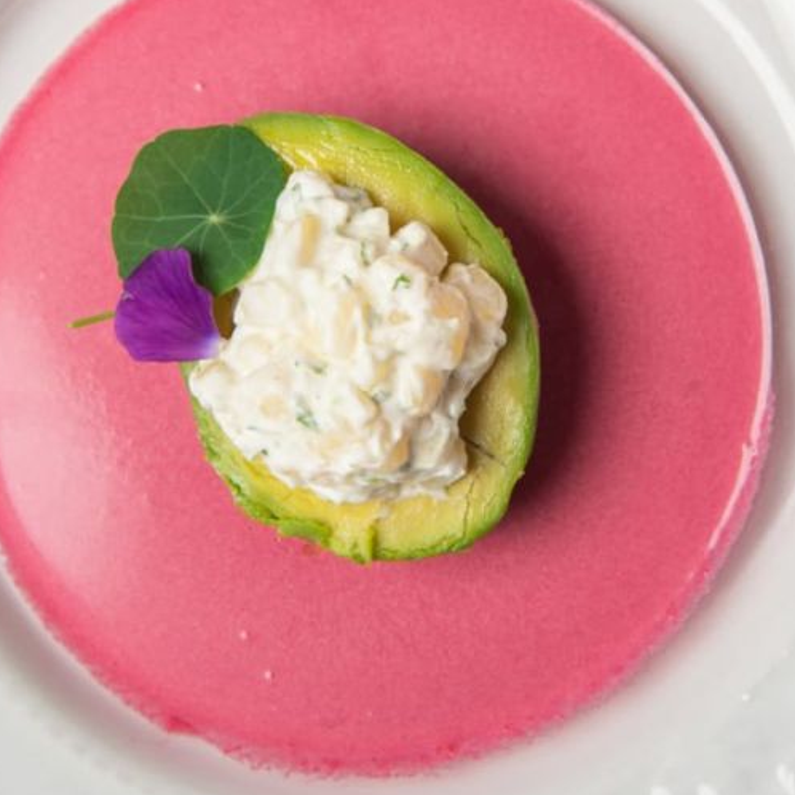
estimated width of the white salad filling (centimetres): 5.2
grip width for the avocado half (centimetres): 6.1
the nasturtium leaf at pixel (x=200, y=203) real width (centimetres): 3.3
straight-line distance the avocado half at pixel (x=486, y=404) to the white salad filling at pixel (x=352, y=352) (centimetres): 3.5
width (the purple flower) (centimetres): 1.9
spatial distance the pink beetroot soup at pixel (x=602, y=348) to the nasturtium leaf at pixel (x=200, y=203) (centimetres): 7.9
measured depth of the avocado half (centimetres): 36.1
